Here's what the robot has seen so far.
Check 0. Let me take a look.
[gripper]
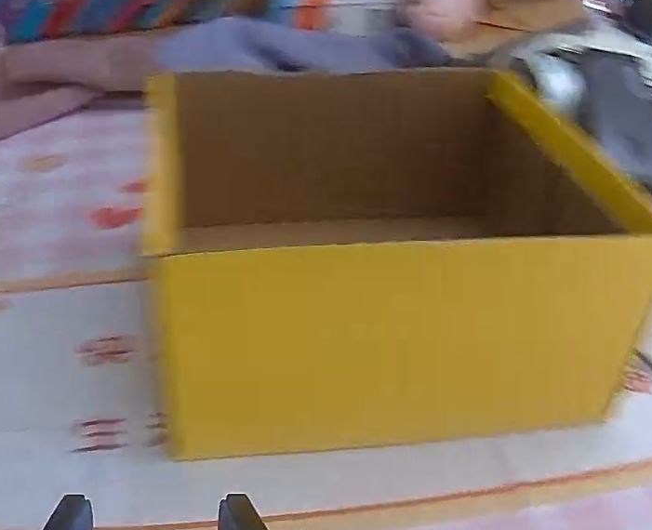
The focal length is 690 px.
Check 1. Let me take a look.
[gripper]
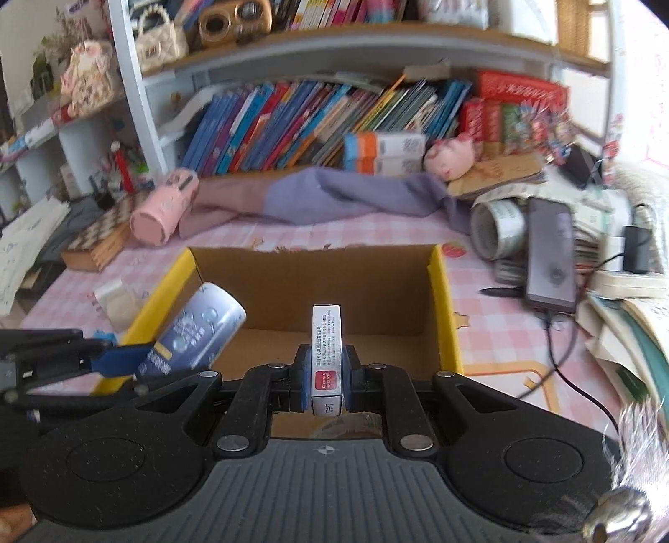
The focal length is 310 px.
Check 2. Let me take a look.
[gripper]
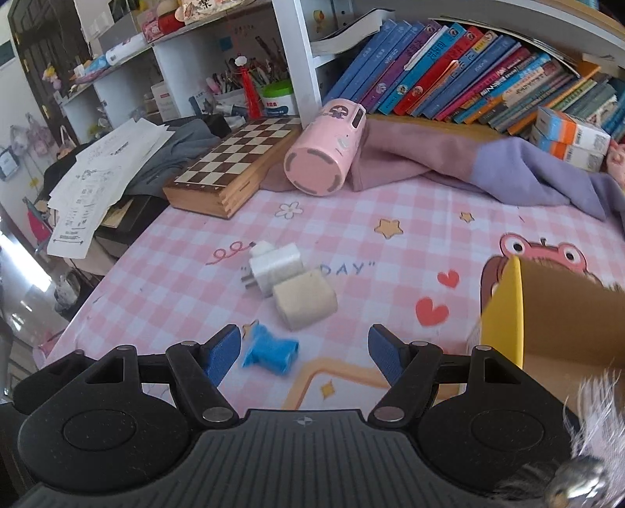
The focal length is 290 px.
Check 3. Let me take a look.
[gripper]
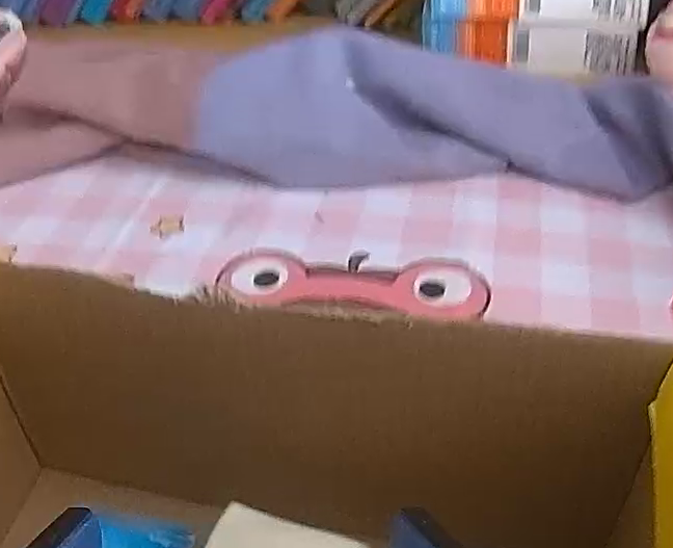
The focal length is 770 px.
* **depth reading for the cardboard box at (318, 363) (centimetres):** 23.0
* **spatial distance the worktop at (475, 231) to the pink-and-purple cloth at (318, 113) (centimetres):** 11.9
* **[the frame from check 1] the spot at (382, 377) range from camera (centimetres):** 9.1
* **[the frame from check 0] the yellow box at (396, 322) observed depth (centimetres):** 29.1
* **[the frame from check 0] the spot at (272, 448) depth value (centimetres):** 32.5
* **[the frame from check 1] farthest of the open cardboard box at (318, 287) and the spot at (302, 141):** spot at (302, 141)
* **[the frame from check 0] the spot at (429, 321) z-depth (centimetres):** 29.3
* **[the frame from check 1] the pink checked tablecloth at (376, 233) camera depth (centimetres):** 48.9
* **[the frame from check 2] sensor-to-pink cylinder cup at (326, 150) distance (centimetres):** 34.9
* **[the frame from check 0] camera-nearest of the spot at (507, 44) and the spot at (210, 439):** spot at (210, 439)
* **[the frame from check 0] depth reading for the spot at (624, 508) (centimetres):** 31.6
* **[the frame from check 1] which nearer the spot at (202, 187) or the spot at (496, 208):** spot at (496, 208)
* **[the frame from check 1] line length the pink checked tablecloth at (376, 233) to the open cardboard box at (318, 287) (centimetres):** 22.6
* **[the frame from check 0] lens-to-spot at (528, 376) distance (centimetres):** 32.8
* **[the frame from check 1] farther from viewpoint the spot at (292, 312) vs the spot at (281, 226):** spot at (281, 226)
